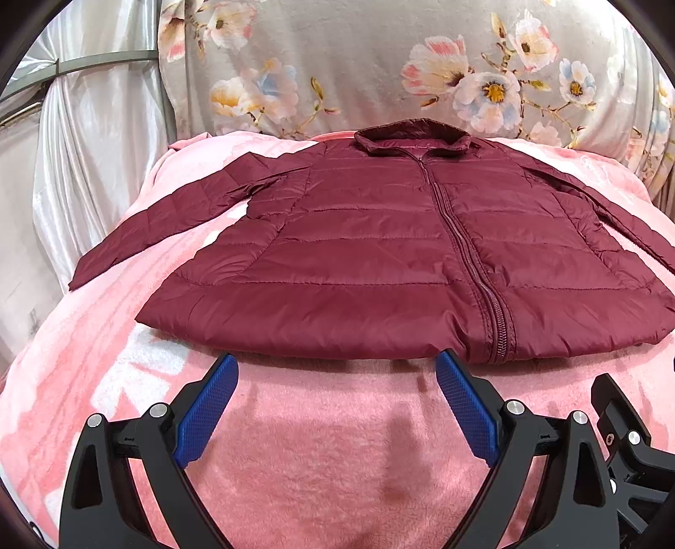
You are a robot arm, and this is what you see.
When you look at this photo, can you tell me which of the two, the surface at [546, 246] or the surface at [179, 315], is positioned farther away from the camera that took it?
surface at [546, 246]
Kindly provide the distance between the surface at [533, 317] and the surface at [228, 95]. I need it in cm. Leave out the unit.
80.6
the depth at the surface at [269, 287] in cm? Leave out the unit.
17.4
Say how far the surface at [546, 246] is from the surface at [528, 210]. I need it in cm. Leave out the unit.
8.5
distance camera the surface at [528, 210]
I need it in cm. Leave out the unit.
23.6
